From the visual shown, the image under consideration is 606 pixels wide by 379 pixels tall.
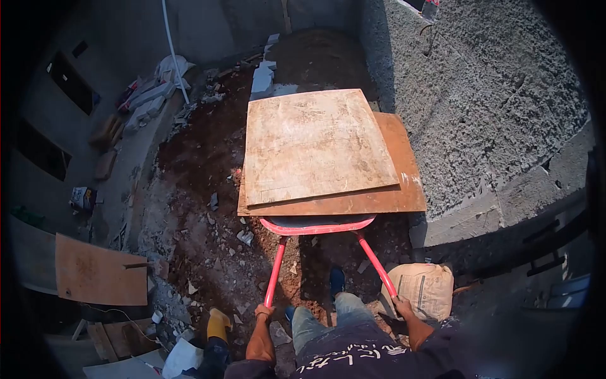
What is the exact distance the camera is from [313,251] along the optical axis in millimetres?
1411

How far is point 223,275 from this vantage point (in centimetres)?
138.2

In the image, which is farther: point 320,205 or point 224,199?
point 224,199

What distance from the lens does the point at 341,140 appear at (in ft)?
3.463

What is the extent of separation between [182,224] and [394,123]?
1905 millimetres

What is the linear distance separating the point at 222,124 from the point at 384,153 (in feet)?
5.801

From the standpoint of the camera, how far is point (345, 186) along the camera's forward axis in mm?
954

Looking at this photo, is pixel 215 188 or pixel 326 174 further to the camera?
pixel 215 188

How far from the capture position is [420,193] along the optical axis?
0.939 m

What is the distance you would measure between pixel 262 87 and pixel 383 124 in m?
1.349

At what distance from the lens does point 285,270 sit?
1362 mm

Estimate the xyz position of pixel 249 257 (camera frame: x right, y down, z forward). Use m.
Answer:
(-0.434, 0.477, 1.394)

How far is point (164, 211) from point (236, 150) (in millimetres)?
965

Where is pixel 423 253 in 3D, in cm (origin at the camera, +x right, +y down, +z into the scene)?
(84.0, 41.8, 116.2)

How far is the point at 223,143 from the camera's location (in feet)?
6.115

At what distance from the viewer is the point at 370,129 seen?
107.3cm

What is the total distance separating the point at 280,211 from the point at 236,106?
1735 millimetres

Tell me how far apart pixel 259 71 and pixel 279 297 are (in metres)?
2.304

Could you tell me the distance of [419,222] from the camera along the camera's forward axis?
110.6 centimetres

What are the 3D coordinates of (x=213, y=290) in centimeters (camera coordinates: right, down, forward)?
(-75.0, 77.0, 130.0)

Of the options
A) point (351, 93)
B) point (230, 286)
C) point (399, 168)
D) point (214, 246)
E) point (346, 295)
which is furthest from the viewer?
point (214, 246)

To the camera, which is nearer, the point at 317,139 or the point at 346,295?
the point at 346,295

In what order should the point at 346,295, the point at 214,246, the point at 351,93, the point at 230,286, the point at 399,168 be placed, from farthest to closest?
the point at 214,246
the point at 230,286
the point at 351,93
the point at 399,168
the point at 346,295
